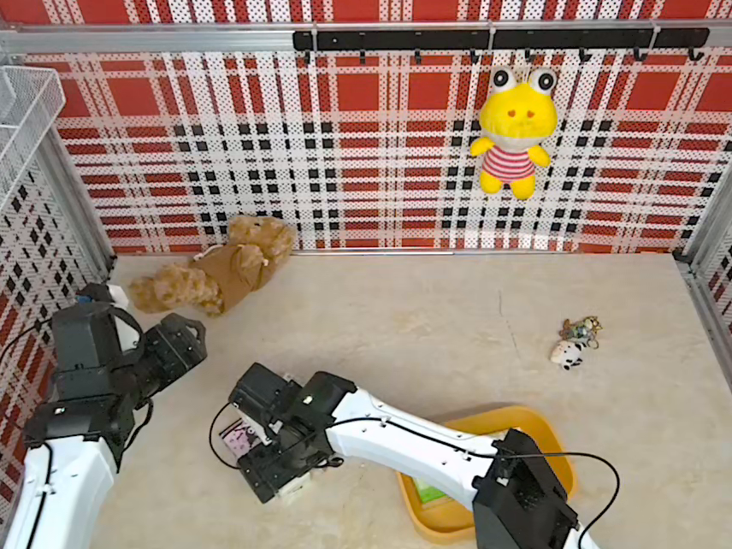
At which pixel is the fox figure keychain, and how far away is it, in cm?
(589, 329), 110.2 cm
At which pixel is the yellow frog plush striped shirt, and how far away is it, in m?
(517, 114), 0.928 m
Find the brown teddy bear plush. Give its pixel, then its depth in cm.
(213, 280), 107.4 cm
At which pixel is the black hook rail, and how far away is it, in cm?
(360, 40), 89.6 cm
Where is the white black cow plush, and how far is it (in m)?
(569, 355), 1.064 m
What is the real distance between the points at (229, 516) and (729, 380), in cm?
85.5
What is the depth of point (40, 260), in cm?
107.2
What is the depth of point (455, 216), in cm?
124.6
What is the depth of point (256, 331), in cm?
112.2
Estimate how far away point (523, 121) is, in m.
0.935
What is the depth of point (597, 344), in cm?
110.2
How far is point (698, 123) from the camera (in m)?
1.055
